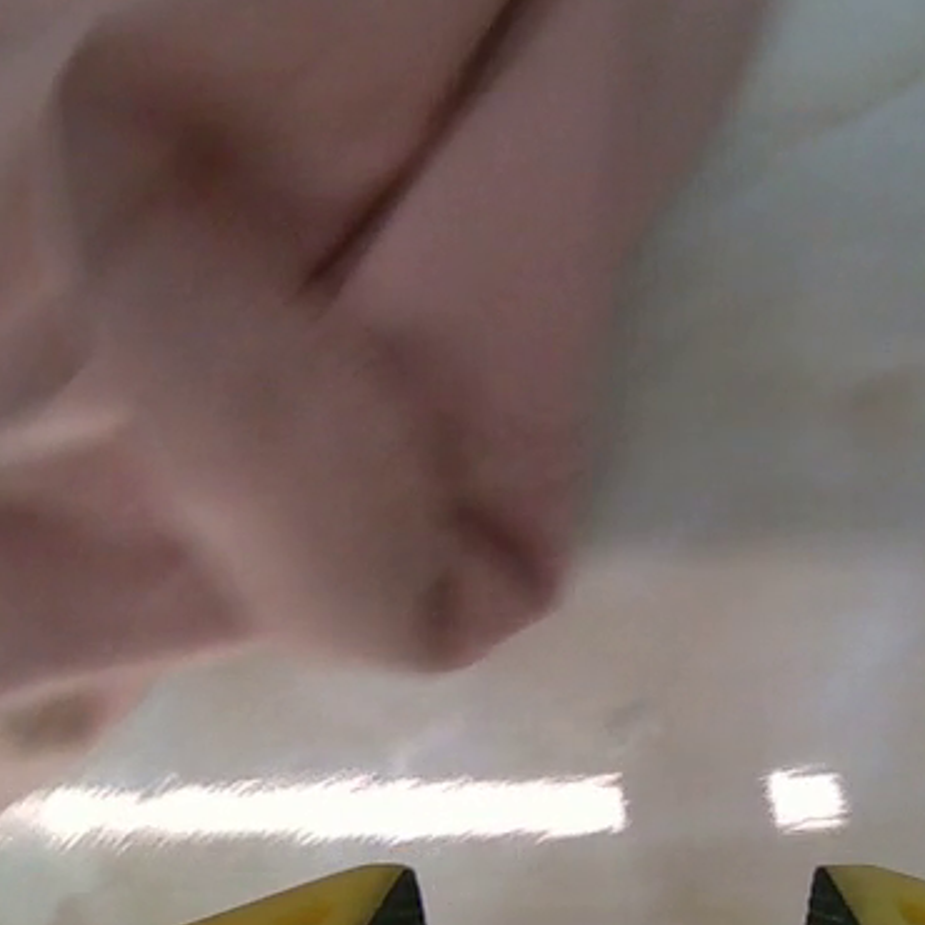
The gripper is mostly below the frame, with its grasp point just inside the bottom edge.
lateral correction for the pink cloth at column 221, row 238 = left
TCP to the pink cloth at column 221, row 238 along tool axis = 60mm
